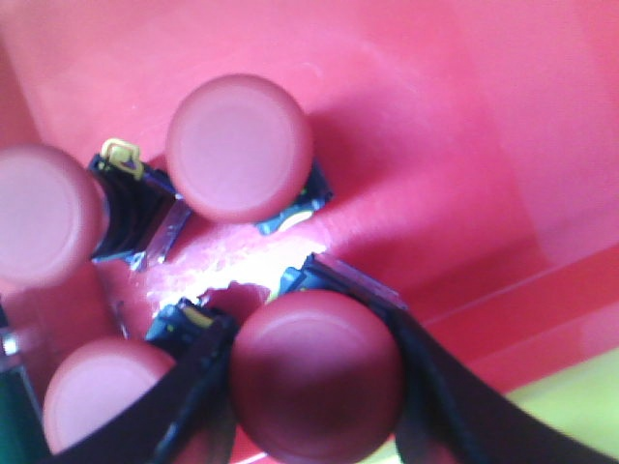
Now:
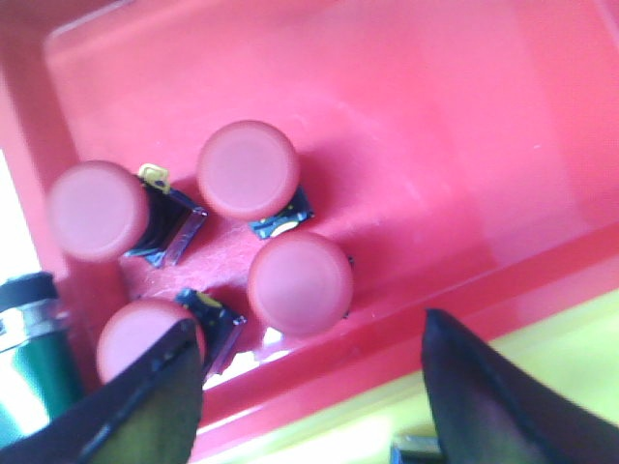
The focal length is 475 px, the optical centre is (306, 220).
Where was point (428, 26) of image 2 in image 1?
out of view
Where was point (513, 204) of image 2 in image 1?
[598, 171]
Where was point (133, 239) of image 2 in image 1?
[86, 252]
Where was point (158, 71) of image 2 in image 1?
[126, 13]
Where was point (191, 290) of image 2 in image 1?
[177, 306]
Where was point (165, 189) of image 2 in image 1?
[137, 173]
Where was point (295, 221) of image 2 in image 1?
[310, 211]
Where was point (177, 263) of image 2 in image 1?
[165, 260]
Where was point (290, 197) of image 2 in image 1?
[301, 187]
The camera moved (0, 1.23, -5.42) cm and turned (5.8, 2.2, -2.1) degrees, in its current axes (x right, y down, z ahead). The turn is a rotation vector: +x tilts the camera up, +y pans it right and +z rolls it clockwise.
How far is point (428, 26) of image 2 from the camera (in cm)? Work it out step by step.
Match in image 1: out of view, so can't triangulate
Estimated depth ≈ 25.5 cm
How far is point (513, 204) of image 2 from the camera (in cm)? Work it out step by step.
Match in image 1: (598, 171)
Lens distortion: small
Corrected for the turn = (598, 171) rotated by (-5.8, -2.2, 2.1) degrees = (573, 230)
Shift in x = 573 − 513 = 60 px
Pixels from centre = 573 − 306 = 267 px
Depth = (focal length × move right − pixels from centre × move ahead) / shift = (475 × 0 − 267 × (-5.42)) / 60 = (0 − (-1447.14)) / 60 = 1447.14 / 60 = 24.1 cm
